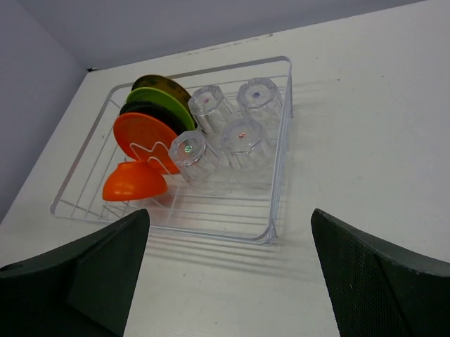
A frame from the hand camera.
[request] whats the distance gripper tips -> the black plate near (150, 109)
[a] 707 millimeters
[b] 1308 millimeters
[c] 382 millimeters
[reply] c
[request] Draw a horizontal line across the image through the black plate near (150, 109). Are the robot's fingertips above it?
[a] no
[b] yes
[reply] a
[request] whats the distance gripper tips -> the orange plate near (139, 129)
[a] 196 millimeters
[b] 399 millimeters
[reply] b
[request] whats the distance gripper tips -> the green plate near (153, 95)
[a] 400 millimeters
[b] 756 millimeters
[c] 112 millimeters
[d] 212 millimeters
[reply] a
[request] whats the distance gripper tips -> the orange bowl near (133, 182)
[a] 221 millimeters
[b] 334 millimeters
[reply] b
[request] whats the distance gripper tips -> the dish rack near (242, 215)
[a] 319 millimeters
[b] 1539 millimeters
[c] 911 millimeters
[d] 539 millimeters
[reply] a
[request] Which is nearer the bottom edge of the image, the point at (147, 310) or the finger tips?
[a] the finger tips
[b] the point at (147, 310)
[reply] b
